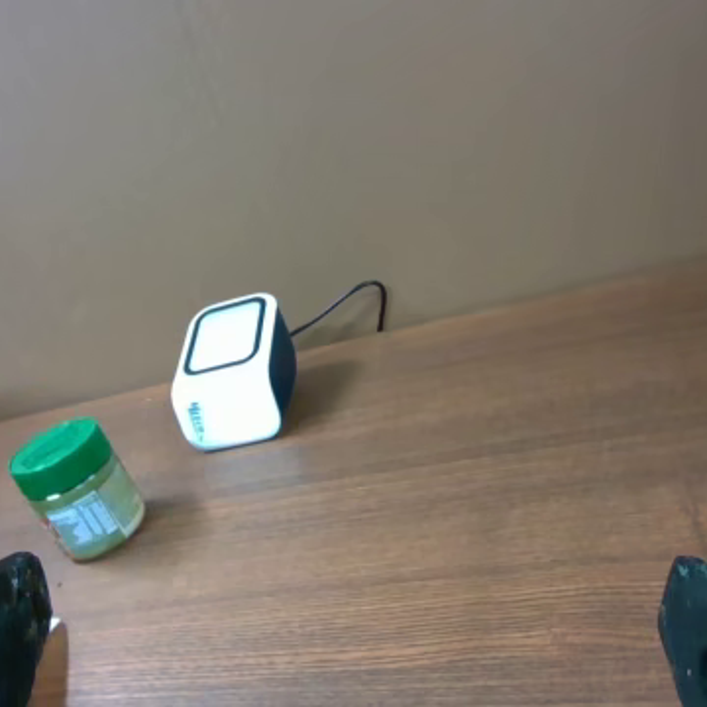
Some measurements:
<question>one word, left or right: which side of the white barcode scanner located at (236, 362) is the green-lidded jar located at (71, 478) on in the picture? Format: JSON</question>
<answer>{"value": "left"}</answer>
<question>Would the gripper's fingertips stop short of the white barcode scanner located at (236, 362) on a forward move of 20 centimetres? Format: JSON</question>
<answer>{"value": true}</answer>
<question>Toward the green-lidded jar located at (71, 478), does the white barcode scanner located at (236, 362) need to move up or down in the image? Format: JSON</question>
<answer>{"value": "down"}</answer>
<question>If the gripper were moved 20 centimetres forward, would its fingertips pass beyond the green-lidded jar located at (71, 478)? Format: JSON</question>
<answer>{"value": false}</answer>
